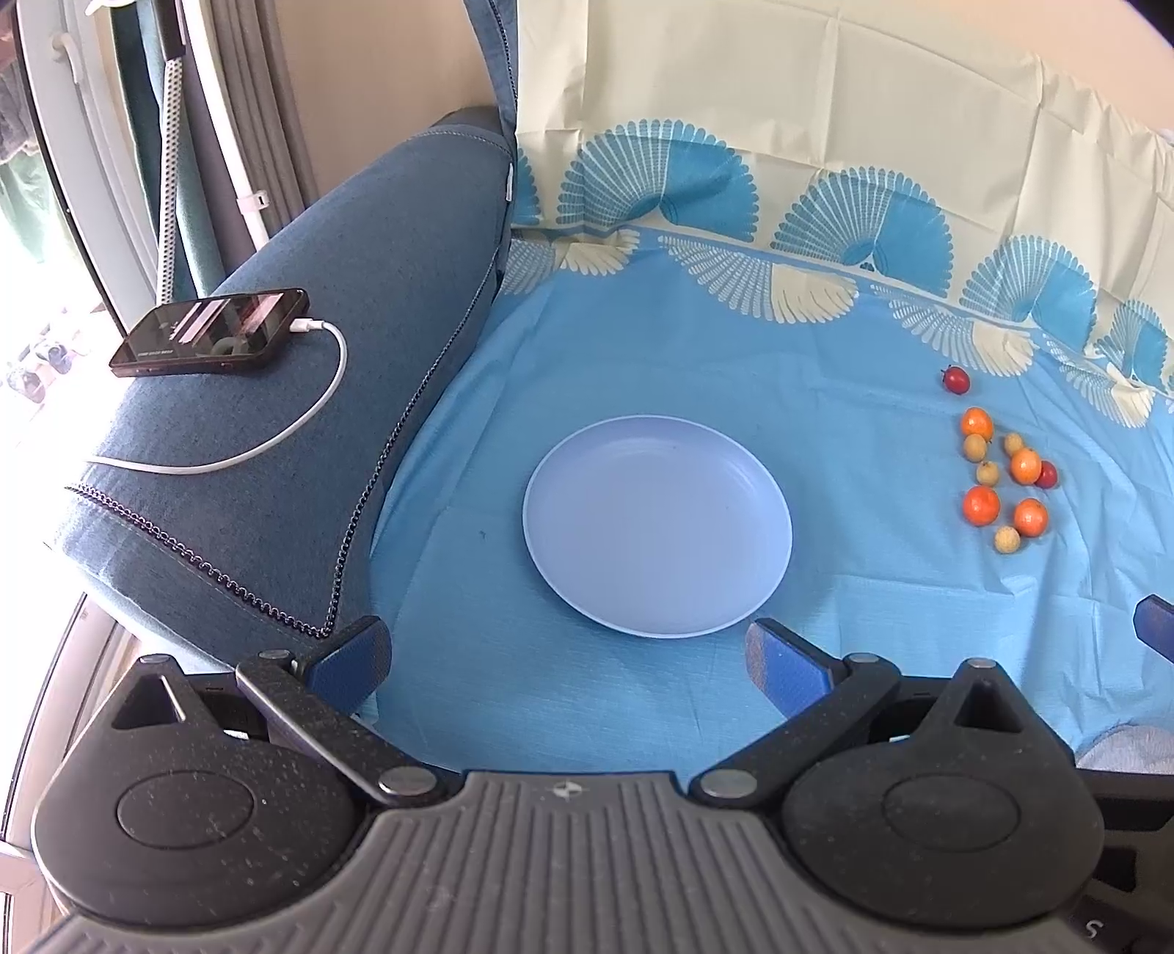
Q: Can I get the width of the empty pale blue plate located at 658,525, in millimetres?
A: 198 millimetres
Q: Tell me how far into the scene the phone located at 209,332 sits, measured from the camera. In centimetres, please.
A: 29.8 centimetres
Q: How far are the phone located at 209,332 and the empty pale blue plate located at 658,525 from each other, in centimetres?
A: 35.3 centimetres
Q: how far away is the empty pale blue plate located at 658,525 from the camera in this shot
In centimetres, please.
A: 40.3 centimetres
